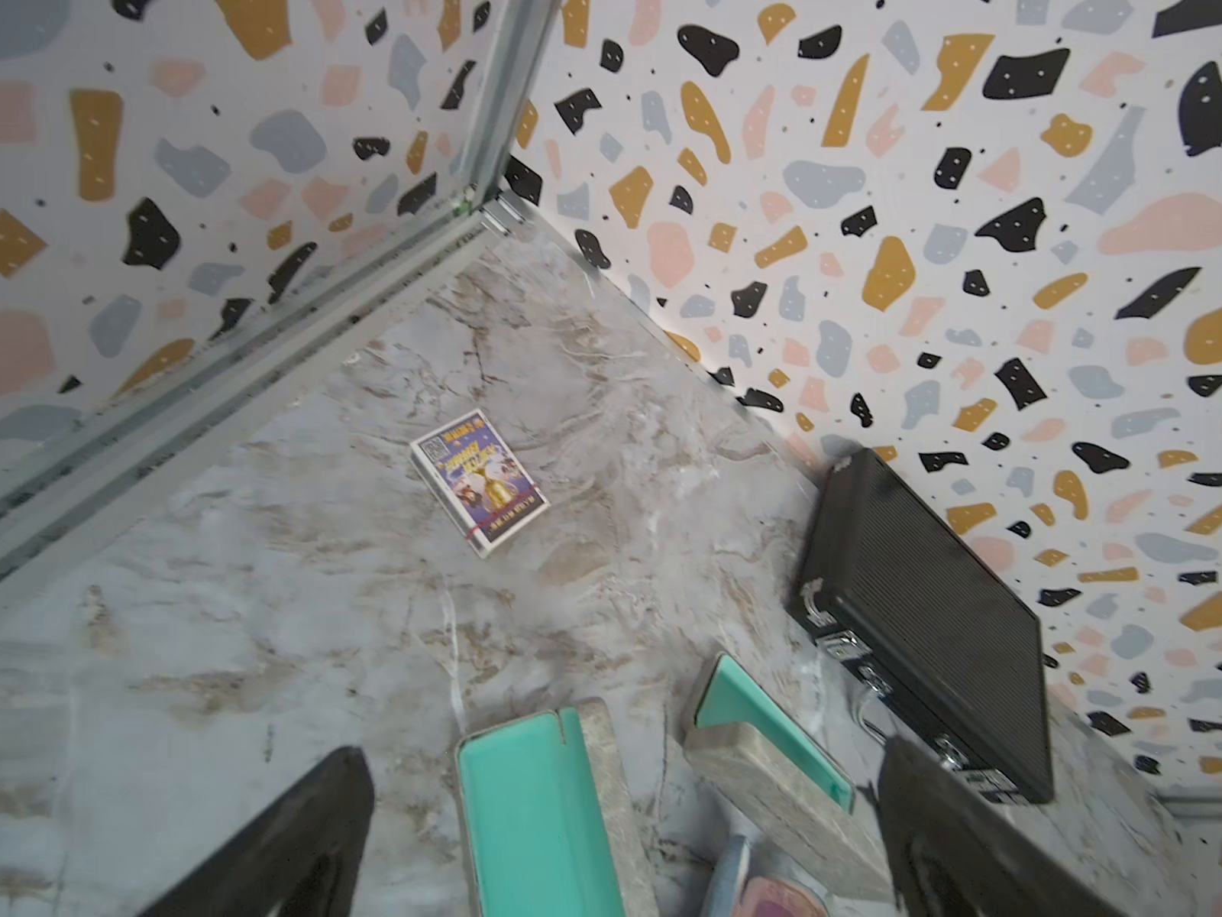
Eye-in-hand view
The small card box — how wide is it in reality? A rough figure will do.
61 millimetres

What's your best estimate of how long the small card box is? A rough figure will do.
87 millimetres

what is distance of the teal-lined grey case to the camera
A rough figure will do.
312 millimetres

